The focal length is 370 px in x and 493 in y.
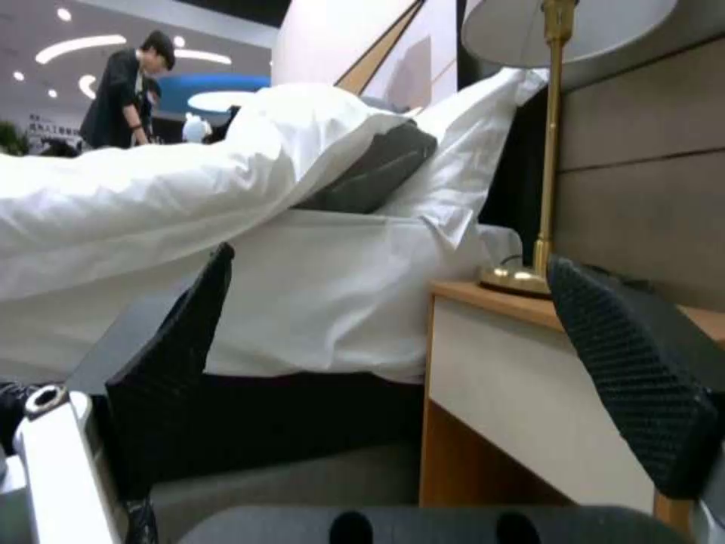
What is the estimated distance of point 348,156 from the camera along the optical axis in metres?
0.67

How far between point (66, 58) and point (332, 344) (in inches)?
217.84

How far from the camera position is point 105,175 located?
0.48m

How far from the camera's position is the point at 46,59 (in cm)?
431.3

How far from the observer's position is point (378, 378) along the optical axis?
26.44 inches

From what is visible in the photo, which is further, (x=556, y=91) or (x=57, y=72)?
(x=57, y=72)

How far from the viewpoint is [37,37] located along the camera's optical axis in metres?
4.24

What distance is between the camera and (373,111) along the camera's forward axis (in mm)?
699

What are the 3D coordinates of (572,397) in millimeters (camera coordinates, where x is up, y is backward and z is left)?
(-105, -416, -237)

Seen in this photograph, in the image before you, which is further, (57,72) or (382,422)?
(57,72)

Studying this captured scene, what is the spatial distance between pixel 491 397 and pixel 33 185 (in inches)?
24.84

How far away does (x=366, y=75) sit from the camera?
152.6cm

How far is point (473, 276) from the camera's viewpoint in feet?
2.35

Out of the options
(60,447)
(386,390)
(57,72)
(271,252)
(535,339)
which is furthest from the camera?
(57,72)

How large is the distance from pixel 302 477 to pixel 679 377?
2.139ft

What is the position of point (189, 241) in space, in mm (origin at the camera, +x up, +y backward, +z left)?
(34, -515, 244)

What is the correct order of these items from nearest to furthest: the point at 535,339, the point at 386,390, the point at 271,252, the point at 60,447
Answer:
1. the point at 60,447
2. the point at 535,339
3. the point at 271,252
4. the point at 386,390

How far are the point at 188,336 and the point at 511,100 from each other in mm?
829

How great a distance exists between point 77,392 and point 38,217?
0.50m

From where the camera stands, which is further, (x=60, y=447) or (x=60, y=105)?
(x=60, y=105)

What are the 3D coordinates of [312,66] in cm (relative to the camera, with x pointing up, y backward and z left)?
(104.7, -247.3, 34.5)

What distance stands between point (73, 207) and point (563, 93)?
87.3 cm

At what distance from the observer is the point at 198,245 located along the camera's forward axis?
0.52 metres
